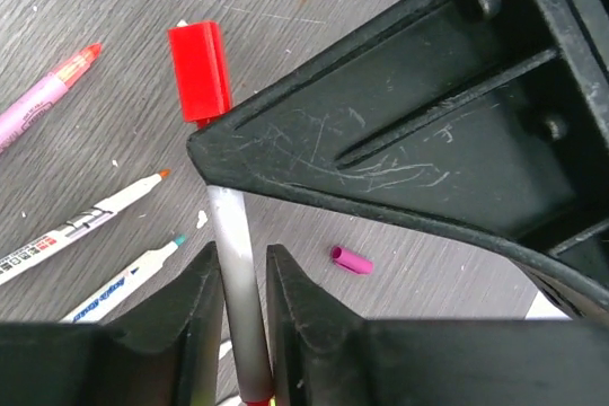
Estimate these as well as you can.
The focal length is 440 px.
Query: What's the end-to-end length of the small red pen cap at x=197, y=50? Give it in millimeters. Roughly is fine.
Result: 23 mm
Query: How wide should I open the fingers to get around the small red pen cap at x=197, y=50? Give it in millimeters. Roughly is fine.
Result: 13 mm
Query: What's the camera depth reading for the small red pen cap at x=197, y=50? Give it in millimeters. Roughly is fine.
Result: 107 mm
